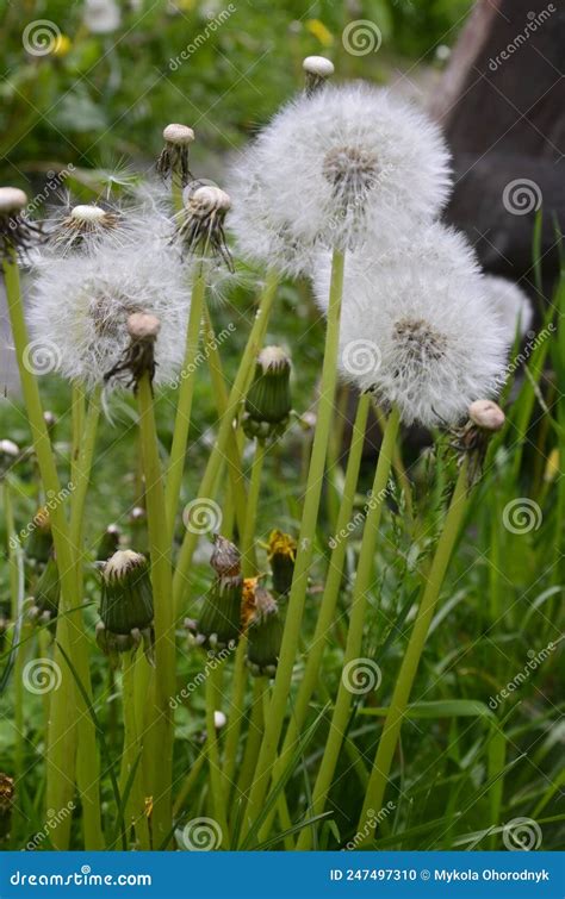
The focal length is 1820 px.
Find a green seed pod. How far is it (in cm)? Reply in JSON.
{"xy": [125, 605], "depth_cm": 37.3}
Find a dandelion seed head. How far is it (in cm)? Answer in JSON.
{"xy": [341, 169], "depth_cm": 37.1}
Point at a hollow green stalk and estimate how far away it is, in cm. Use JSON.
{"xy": [304, 550], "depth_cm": 38.1}
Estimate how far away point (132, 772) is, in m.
0.390
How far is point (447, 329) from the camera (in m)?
0.375
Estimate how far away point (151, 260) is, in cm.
38.0
